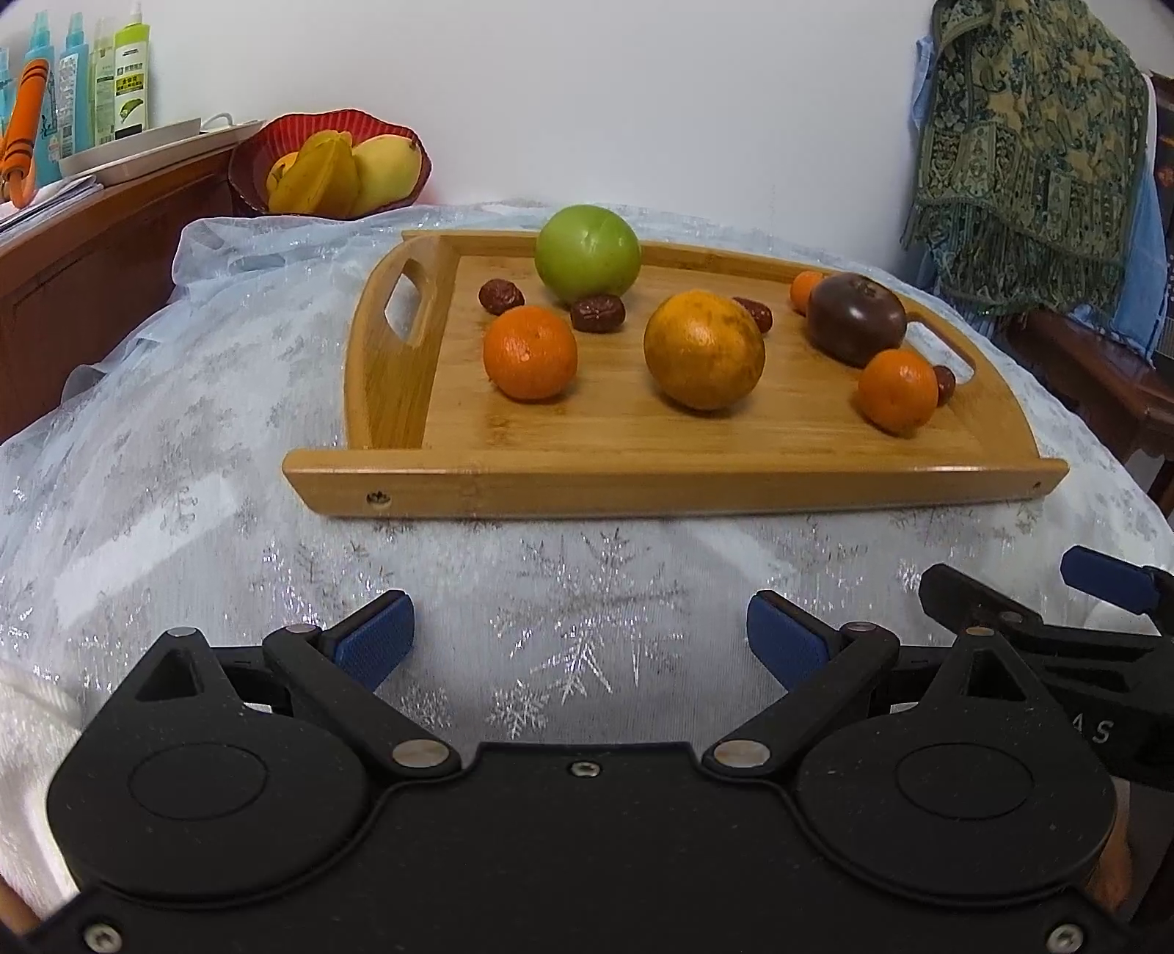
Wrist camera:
Is the pale cloth @ (183, 455) farther from the camera than the green round fruit @ (587, 253), or is it the other way around?
Answer:
green round fruit
How wide is the big yellow-orange citrus @ (704, 350), so I know how far to open the claw, in cm? Leave out the unit.
Answer:
5.3
Given the dark purple-brown fruit @ (855, 318) and the wooden tray @ (660, 481), return the one closer to the camera.
Answer:
wooden tray
I need to know which of the red bowl @ (249, 158) and the big yellow-orange citrus @ (704, 350) is farther from the camera.
Answer:
red bowl
With the gripper opened to 10 centimeters, will the green round fruit @ (587, 253) fit between the fingers?
Answer:
yes
